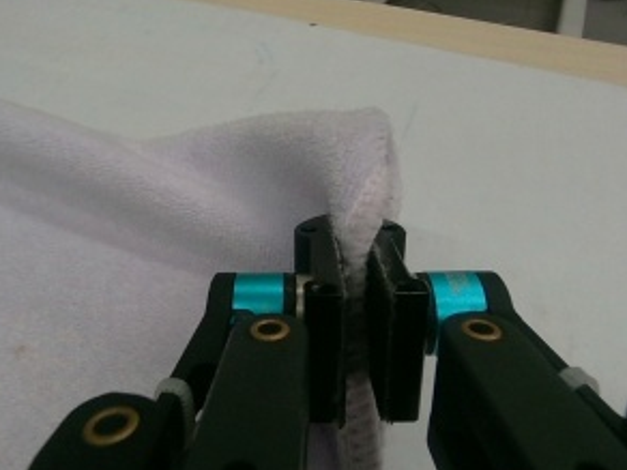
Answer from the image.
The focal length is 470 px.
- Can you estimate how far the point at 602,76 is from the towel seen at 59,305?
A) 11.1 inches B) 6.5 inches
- A) 11.1 inches
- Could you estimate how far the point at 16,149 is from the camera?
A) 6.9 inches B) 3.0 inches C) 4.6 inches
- A) 6.9 inches
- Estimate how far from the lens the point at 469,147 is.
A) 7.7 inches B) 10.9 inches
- A) 7.7 inches
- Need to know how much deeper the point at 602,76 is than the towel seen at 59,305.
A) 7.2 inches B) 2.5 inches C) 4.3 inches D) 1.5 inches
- C) 4.3 inches
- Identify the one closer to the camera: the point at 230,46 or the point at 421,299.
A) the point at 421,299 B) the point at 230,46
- A) the point at 421,299
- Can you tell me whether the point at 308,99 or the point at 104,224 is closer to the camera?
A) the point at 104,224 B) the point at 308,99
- A) the point at 104,224
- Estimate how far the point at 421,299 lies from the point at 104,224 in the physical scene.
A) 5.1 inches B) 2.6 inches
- A) 5.1 inches
